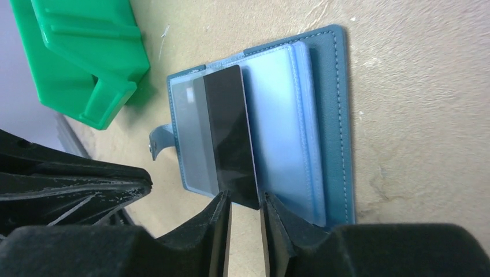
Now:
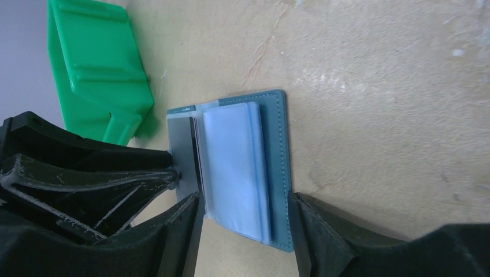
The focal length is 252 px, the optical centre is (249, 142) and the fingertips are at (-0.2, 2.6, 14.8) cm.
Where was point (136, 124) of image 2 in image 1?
[129, 93]
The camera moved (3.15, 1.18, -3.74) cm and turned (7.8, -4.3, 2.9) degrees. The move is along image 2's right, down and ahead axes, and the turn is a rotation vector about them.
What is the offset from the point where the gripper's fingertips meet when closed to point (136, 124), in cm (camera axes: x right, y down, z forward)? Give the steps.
In image 1: (129, 93)
Lens distortion: small
With the camera's turn undone = (129, 93) rotated by (-7.8, 4.3, -2.9) degrees = (152, 134)
Shift in x = 152 - 136 = 16 px
Pixels from centre = 152 - 249 = -97 px
Depth = (focal length · move right - pixels from centre · move ahead) / shift = (252 · 3.15 - (-97) · (-3.74)) / 16 = (793.8 - 362.78) / 16 = 431.02 / 16 = 26.9 cm
Right of the camera = (x - centre x) · depth / focal length = (136 - 249) · 26.9 / 252 = -12.1 cm
Down from the camera = (y - centre y) · depth / focal length = (124 - 142) · 26.9 / 252 = -1.9 cm
From the fingertips = (right, down, depth) - fingertips = (-12.1, -1.9, 26.9) - (-0.2, 2.6, 14.8) = (-11.9, -4.5, 12.1) cm
Between the fingers? no
